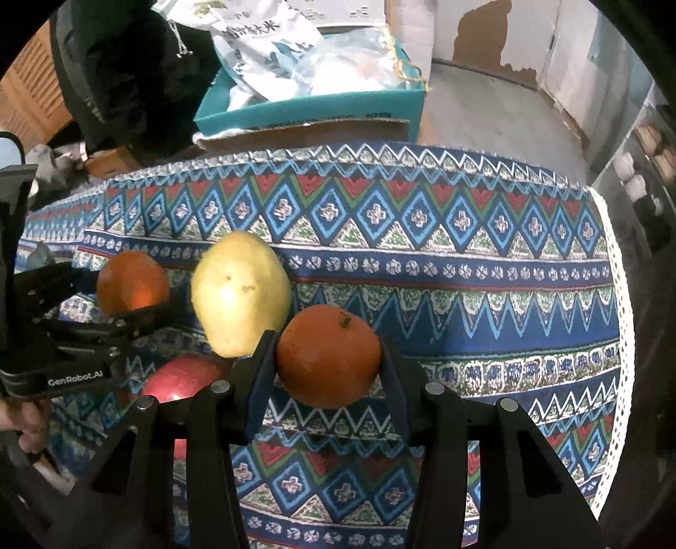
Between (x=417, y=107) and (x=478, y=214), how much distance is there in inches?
8.99

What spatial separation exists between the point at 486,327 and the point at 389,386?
11.6cm

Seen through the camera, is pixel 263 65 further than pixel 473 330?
Yes

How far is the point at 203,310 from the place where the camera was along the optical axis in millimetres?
138

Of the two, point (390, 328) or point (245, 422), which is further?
point (390, 328)

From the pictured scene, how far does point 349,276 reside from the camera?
0.619 ft

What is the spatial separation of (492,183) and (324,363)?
0.664 feet

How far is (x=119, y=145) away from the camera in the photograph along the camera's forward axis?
1.334ft

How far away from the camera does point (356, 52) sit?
11.11 inches

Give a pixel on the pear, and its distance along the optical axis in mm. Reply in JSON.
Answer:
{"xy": [238, 291], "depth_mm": 133}

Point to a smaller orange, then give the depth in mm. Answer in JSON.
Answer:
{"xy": [330, 354], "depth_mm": 96}

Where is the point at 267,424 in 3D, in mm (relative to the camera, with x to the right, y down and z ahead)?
(-41, 105, 156)

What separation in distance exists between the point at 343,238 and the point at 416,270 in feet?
0.197

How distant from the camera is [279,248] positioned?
0.203m

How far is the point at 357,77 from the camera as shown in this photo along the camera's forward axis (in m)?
0.312

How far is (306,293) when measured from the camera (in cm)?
18.9

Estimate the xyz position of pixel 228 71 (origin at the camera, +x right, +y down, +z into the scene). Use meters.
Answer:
(-0.171, -0.351, 0.328)

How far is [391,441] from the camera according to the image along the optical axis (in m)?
0.143

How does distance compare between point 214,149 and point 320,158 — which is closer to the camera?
point 320,158
